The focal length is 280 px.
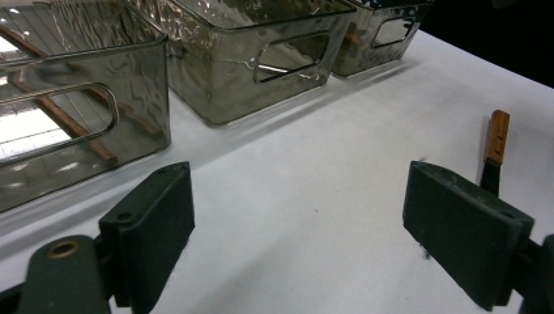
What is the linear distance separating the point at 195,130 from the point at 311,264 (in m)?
0.127

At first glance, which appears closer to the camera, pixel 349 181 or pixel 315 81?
pixel 349 181

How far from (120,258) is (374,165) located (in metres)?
0.199

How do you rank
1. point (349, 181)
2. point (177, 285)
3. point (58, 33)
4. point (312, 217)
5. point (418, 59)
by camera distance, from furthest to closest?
1. point (418, 59)
2. point (58, 33)
3. point (349, 181)
4. point (312, 217)
5. point (177, 285)

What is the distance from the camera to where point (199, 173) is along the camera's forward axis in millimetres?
185

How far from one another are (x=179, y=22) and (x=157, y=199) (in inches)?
6.14

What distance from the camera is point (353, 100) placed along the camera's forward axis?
0.291 m

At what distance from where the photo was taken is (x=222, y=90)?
7.76 inches

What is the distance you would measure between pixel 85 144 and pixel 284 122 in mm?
144

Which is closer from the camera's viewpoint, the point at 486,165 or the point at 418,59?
the point at 486,165

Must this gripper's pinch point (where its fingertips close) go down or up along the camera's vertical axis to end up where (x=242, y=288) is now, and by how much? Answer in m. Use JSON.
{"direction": "down", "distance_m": 0.057}

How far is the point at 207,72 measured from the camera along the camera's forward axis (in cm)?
18.8

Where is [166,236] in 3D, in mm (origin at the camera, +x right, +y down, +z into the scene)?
(-29, 21, 75)

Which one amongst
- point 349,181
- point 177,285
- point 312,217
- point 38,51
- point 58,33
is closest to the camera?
point 177,285

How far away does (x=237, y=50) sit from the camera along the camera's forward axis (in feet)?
0.590

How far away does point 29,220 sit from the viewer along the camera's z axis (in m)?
0.142

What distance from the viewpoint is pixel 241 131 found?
22.2 centimetres

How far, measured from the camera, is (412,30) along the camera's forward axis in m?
0.357

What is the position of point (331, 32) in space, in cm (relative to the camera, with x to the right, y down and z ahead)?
(4.6, -10.6, 24.0)

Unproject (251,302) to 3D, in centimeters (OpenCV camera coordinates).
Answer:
(-1.2, 7.0, 13.6)

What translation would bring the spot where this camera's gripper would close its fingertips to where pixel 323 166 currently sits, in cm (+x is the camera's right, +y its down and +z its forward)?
(2.5, 0.0, 9.9)

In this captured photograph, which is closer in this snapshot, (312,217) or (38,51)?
(312,217)

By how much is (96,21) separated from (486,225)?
0.266 meters

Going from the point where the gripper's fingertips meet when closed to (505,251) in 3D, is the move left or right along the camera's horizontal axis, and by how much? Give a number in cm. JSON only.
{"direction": "right", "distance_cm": 4.1}

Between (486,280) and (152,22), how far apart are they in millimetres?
180

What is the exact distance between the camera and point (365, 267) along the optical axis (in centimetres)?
16.1

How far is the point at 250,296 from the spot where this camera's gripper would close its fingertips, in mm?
69
